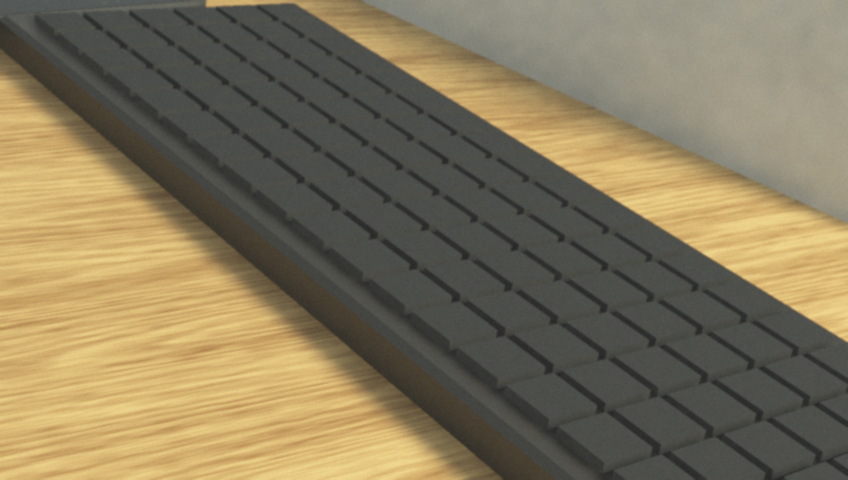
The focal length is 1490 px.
Query: Pixel (x=189, y=128) or pixel (x=755, y=68): which one is nearer the camera?
Result: Pixel (x=189, y=128)
Query: Using depth, how far is pixel (x=519, y=366) from the keyboard at (x=453, y=250), in cm?
Result: 6.2 centimeters
Query: depth from camera for the keyboard at (x=453, y=250)
(in cm)
Result: 42.4 centimeters
